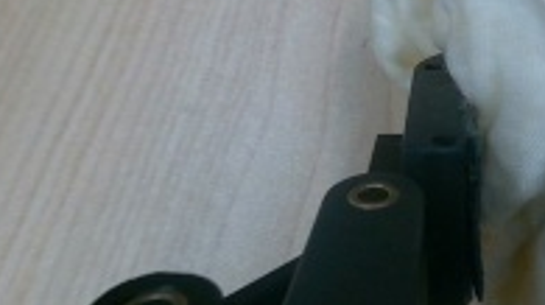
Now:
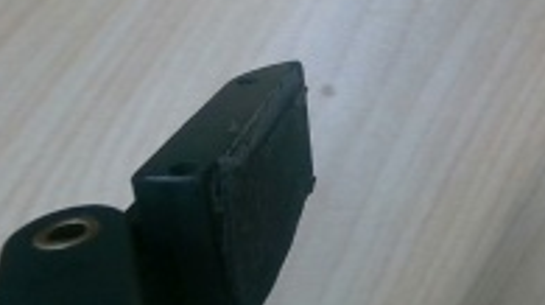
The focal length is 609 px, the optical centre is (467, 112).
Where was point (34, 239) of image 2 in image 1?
on the gripper
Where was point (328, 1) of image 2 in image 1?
out of view
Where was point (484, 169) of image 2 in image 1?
out of view
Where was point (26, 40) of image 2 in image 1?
out of view
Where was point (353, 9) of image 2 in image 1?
out of view
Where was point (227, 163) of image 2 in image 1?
on the gripper
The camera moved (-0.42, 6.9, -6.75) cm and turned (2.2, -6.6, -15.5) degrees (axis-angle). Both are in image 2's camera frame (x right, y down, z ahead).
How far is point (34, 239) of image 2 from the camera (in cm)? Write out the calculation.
Match in image 1: it moves with the camera, so can't triangulate
Estimated depth ~ 6.8 cm
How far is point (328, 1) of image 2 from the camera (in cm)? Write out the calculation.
Match in image 1: out of view, so can't triangulate
Estimated depth ~ 19.3 cm
